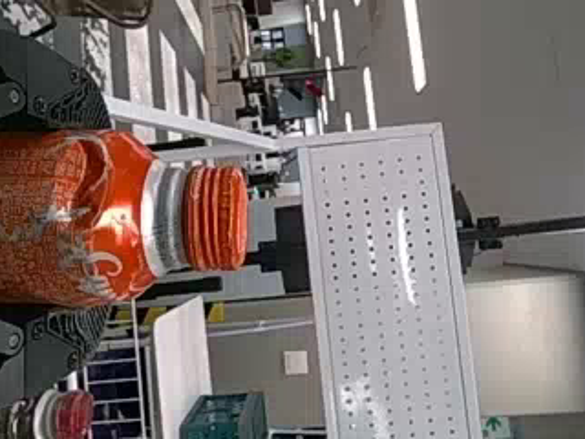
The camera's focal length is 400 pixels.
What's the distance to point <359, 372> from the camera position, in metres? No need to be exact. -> 0.52
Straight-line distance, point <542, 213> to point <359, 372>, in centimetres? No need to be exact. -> 235
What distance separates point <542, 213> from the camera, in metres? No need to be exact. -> 2.42
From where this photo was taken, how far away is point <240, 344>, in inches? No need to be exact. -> 84
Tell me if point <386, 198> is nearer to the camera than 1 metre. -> Yes.
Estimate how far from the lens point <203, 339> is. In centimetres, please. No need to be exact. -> 164
